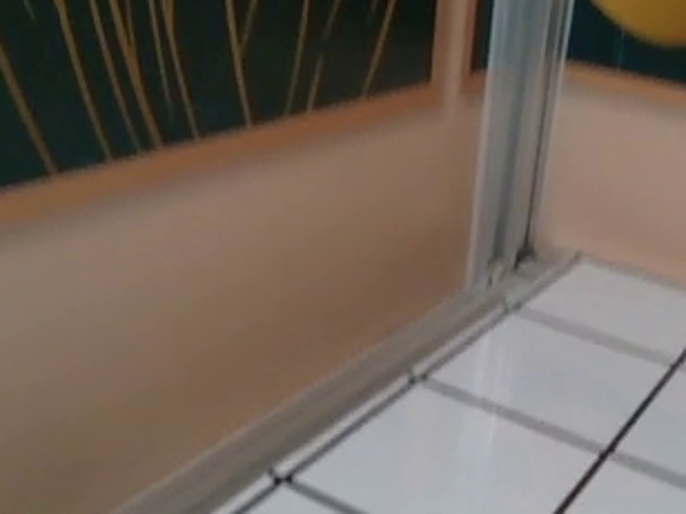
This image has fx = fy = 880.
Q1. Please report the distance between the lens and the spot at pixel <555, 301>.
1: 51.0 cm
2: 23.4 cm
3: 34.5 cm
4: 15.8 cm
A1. 1

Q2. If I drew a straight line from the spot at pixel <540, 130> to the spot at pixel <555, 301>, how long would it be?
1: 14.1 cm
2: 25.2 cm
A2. 1

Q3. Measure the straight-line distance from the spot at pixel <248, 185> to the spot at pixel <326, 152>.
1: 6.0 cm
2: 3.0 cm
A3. 1

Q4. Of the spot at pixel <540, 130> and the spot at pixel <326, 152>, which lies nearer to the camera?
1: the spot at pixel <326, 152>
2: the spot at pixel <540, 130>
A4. 1

